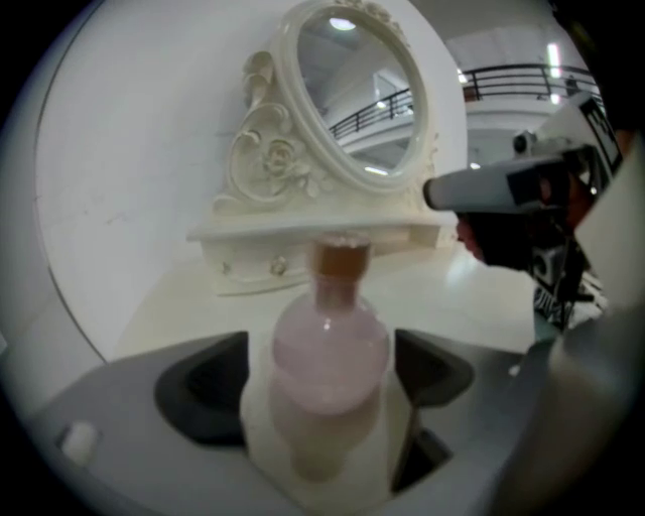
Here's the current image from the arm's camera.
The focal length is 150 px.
Query: Find the distance between the surface at (201, 249) and the camera.
(A) 5.6 centimeters
(B) 12.2 centimeters
(C) 26.6 centimeters
Result: C
Query: I need to know which of the surface at (197, 276) and the surface at (452, 169) is farther from the camera.
(A) the surface at (452, 169)
(B) the surface at (197, 276)
Result: A
Query: What's the distance to the surface at (199, 257) from the camera position?
(A) 26.9 centimeters
(B) 12.7 centimeters
(C) 6.0 centimeters
(D) 56.8 centimeters
Result: A
Query: Please report the distance between the lens and the surface at (434, 202).
(A) 8.5 centimeters
(B) 16.3 centimeters
Result: A
Query: distance from camera to the surface at (205, 313)?
(A) 7.5 centimeters
(B) 14.2 centimeters
Result: B
Query: What depth does the camera see the surface at (222, 152) at?
(A) 221.2 centimeters
(B) 48.1 centimeters
(C) 103.1 centimeters
(D) 22.4 centimeters
Result: D
Query: how far between the surface at (199, 257) and the surface at (205, 313)
(A) 40.7 centimeters
(B) 19.1 centimeters
Result: B
Query: How far would I have to move to get from the surface at (197, 276) to the surface at (452, 169) in a straight line?
(A) 101.6 centimeters
(B) 67.0 centimeters
Result: A
